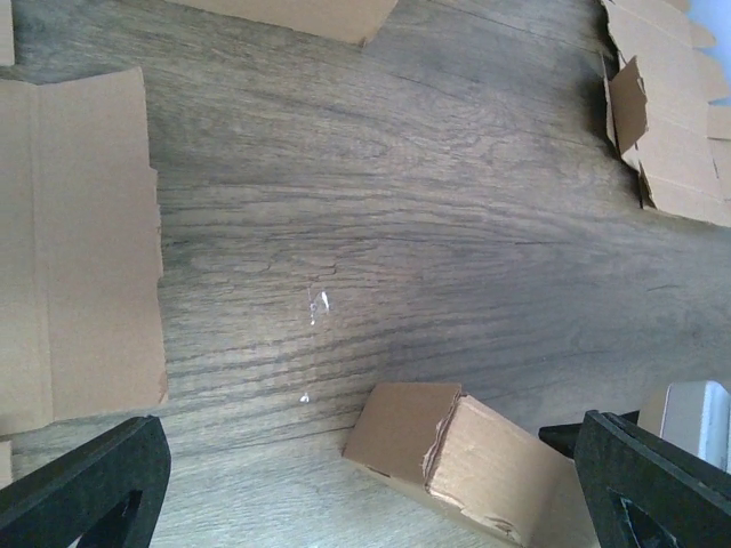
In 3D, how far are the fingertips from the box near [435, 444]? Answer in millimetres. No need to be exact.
About 125 mm
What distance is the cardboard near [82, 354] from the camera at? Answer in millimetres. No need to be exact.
About 212 mm
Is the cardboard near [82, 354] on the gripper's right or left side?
Left
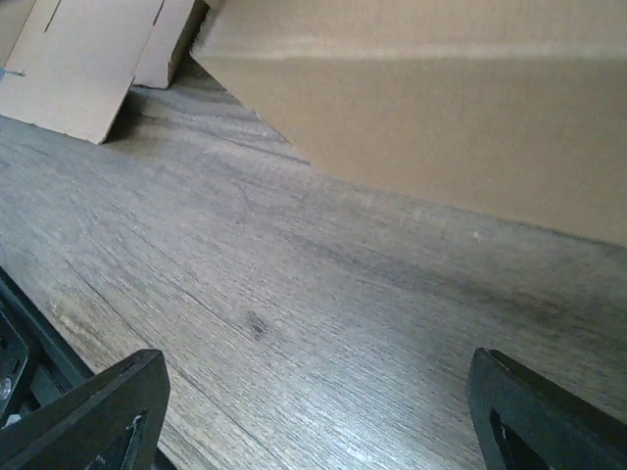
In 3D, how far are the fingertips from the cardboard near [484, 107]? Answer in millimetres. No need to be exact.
About 74 mm
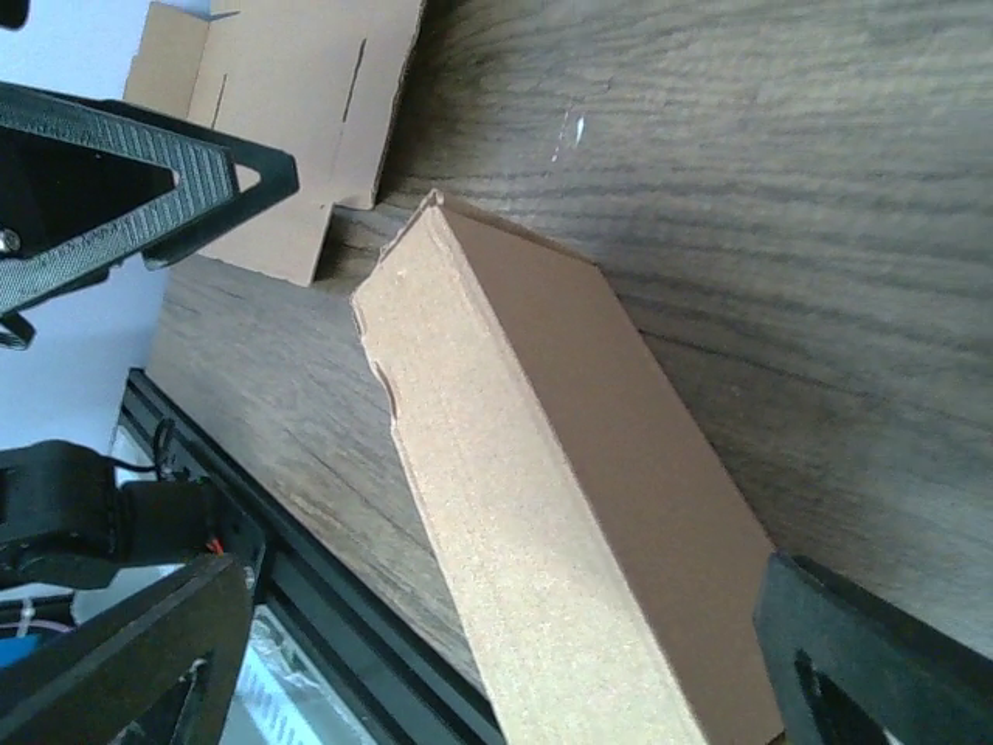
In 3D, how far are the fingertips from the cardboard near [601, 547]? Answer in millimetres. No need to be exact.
About 51 mm
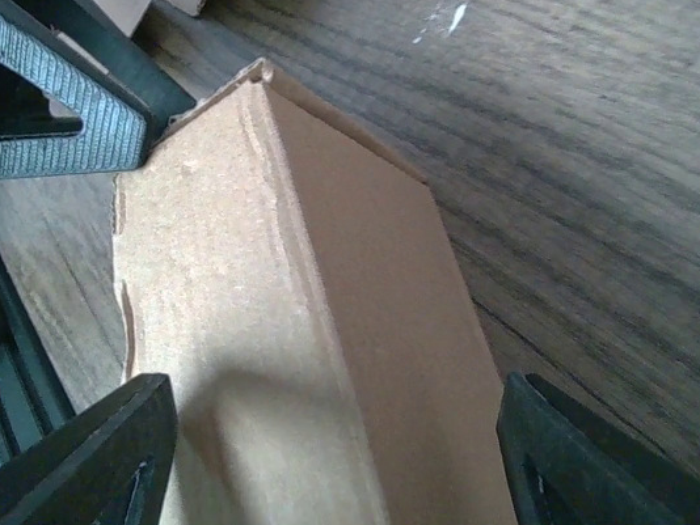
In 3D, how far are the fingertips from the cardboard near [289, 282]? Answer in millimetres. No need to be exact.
About 25 mm
